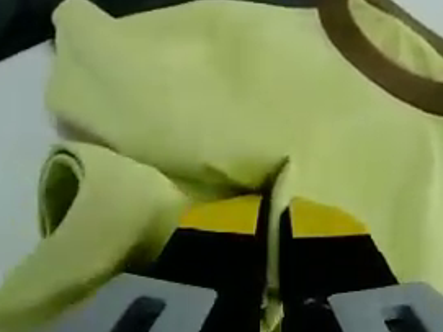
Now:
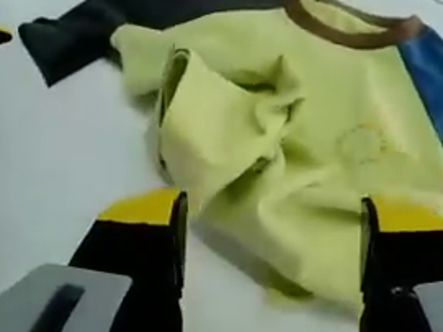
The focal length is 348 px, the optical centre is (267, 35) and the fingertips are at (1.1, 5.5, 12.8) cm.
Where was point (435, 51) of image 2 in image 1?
out of view
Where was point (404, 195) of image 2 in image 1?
out of view
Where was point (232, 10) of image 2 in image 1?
[237, 0]
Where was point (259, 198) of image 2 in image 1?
out of view
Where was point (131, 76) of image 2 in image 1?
[57, 78]
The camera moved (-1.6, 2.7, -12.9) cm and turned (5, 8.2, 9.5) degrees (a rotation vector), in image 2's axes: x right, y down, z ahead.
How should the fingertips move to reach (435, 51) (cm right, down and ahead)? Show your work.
Match in image 1: out of view, so can't triangulate
Estimated depth ≈ 27.2 cm
Right of the camera ≈ 14.4 cm
Down from the camera ≈ 1.3 cm
Offset = (right, down, depth) - fingertips = (14.4, 1.3, 27.2) - (1.1, 5.5, 12.8) = (13.3, -4.2, 14.4) cm
Would the fingertips close on that exact spot? no
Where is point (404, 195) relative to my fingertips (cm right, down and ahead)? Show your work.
Match in image 1: out of view, so can't triangulate
Estimated depth ≈ 16.6 cm
Right of the camera ≈ 7.5 cm
Down from the camera ≈ 8.8 cm
Offset = (right, down, depth) - fingertips = (7.5, 8.8, 16.6) - (1.1, 5.5, 12.8) = (6.4, 3.3, 3.8) cm
Would the fingertips close on that exact spot? no
